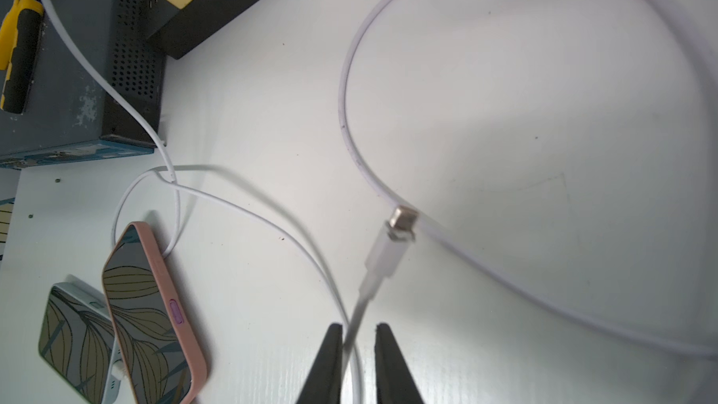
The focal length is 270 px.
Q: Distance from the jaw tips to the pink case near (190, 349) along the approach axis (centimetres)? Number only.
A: 6.0
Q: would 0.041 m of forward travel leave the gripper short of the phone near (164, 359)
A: yes
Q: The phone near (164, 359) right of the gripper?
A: no
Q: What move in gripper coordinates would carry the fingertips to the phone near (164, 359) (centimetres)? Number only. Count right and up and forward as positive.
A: [-14.7, -11.2, 6.1]
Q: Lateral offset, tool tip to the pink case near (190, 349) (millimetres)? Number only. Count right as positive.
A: -122
